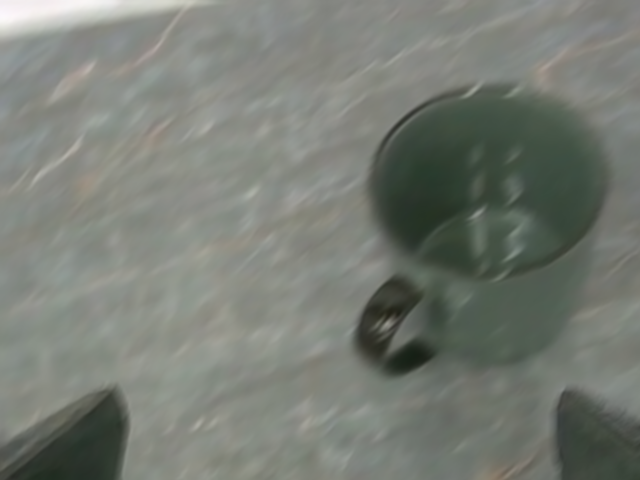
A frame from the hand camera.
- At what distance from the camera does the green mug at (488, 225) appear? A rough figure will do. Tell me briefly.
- I'd say 0.36 m.
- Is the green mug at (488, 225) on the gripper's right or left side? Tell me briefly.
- Right, I think.
